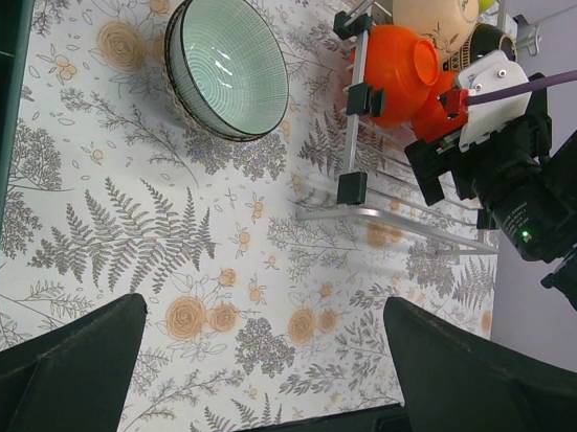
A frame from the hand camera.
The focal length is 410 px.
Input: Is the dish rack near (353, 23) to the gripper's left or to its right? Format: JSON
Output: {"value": "right"}
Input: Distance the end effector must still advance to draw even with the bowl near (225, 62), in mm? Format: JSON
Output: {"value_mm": 270}
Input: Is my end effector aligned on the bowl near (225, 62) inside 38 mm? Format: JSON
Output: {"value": false}
